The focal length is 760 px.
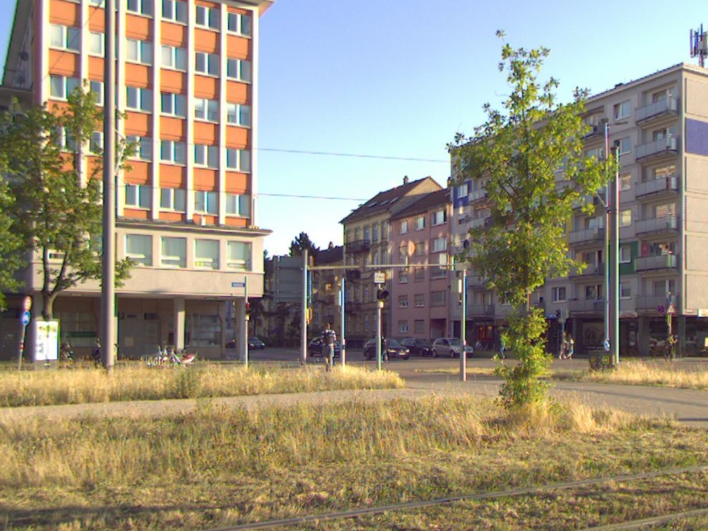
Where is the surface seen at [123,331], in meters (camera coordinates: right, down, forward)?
(-15.50, 4.33, 51.93)

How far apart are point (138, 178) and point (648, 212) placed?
37.8 meters

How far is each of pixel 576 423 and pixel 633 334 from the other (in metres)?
55.3

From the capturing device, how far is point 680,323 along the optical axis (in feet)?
216

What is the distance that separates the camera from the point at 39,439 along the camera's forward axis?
1035 cm

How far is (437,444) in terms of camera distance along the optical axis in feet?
31.4

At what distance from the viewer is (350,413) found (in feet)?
39.8

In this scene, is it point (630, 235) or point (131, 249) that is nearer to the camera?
point (131, 249)

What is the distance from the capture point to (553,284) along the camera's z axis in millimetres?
67246

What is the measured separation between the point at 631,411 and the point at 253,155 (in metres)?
40.5

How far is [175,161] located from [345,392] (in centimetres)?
3585

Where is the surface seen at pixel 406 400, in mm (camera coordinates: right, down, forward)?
(966, 2409, 13898)

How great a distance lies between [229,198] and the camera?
4972cm

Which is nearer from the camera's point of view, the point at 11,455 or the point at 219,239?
the point at 11,455

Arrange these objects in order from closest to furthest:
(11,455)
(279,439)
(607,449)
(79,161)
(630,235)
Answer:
(11,455)
(607,449)
(279,439)
(79,161)
(630,235)

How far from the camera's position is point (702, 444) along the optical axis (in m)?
9.62

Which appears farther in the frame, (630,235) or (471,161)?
(630,235)

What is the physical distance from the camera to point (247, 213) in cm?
4990

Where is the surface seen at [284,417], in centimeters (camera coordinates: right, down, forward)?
(-114, 238, 1226)

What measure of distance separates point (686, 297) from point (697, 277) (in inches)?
78.4

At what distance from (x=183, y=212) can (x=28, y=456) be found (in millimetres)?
39577

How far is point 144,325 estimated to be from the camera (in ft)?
173

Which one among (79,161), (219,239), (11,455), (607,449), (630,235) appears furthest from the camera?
(630,235)
